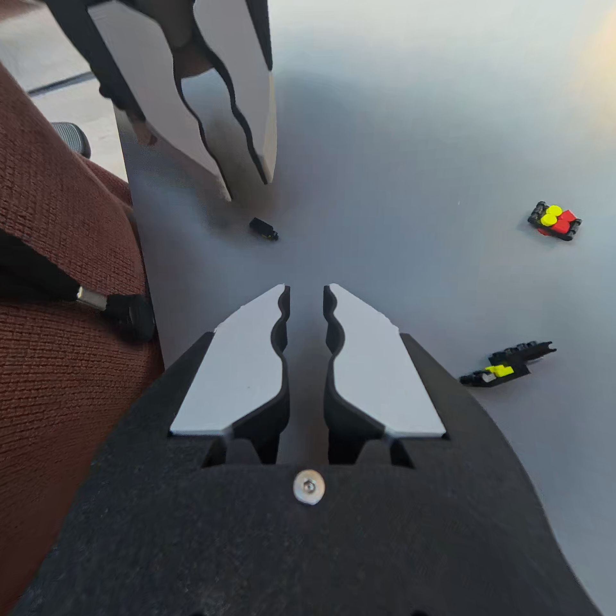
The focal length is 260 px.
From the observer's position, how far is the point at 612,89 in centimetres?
20.8

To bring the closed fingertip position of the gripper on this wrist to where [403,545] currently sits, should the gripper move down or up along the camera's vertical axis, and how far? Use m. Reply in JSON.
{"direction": "down", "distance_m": 0.049}

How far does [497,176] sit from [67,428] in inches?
12.15

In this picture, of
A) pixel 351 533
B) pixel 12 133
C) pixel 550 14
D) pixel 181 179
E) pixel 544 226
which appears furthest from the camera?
pixel 550 14

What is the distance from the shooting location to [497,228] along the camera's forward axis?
183 millimetres

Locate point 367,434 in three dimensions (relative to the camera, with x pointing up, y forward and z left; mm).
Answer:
(-33, 67, -15)

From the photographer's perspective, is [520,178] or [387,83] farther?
[387,83]

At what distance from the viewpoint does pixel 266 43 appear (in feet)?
0.444

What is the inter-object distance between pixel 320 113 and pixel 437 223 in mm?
137

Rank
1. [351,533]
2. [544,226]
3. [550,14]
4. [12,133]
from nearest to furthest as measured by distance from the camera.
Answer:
[351,533]
[12,133]
[544,226]
[550,14]

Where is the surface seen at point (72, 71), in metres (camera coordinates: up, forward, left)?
(1.242, 1.356, 1.235)

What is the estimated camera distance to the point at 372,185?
19.8 cm

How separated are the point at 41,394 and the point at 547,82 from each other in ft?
1.307

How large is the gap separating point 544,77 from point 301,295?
275 millimetres

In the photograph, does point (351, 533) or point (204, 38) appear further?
point (204, 38)

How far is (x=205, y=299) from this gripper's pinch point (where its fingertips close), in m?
0.081

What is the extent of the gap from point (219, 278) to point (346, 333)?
12.4 centimetres

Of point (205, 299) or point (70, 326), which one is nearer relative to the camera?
point (70, 326)

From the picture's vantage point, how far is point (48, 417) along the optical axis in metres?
0.115

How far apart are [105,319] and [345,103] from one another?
244 mm

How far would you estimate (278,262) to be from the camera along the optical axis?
18.6cm

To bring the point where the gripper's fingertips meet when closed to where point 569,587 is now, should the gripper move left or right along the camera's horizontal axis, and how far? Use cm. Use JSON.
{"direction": "right", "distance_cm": 4.3}

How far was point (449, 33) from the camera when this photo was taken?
0.235 metres

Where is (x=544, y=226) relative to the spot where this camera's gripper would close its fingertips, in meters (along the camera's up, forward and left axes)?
(0.045, 0.031, -0.160)

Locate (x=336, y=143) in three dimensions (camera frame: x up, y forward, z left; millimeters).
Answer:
(134, 210, -23)

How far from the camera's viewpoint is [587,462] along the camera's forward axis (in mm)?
142

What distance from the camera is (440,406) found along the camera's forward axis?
69 millimetres
